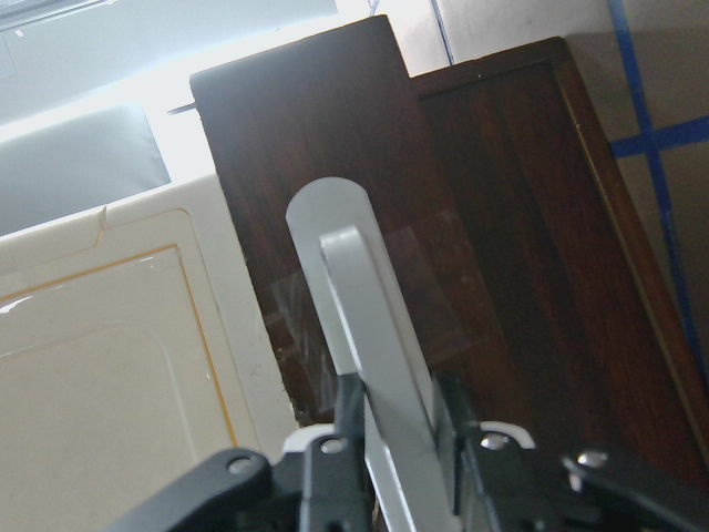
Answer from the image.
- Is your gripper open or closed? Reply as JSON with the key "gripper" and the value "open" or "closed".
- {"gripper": "closed"}
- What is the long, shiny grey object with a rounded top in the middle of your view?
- It is a handle.
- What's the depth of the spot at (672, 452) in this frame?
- Looks like 27.4 centimeters.
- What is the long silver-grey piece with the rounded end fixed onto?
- It is fixed onto a dark brown wooden panel.
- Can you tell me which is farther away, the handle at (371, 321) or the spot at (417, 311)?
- The spot at (417, 311) is farther.
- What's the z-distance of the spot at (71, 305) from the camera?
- The camera is 27.9 centimeters from the spot at (71, 305).
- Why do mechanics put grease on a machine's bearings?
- Grease reduces friction and wear between the moving parts.
